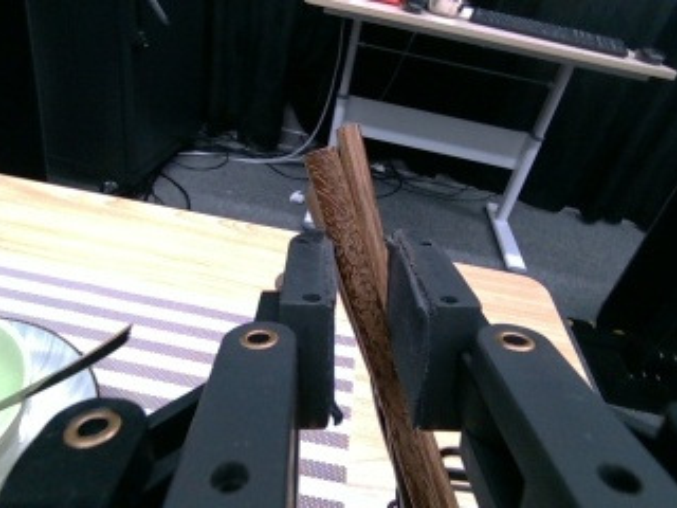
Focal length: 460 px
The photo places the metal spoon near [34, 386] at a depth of 0.7 feet.
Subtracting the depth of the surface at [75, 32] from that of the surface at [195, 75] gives 1.8 feet.
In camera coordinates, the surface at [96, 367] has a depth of 1.0 feet.
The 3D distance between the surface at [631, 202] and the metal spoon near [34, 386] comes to 7.7 feet.
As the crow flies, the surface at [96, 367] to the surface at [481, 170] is 6.6 feet.
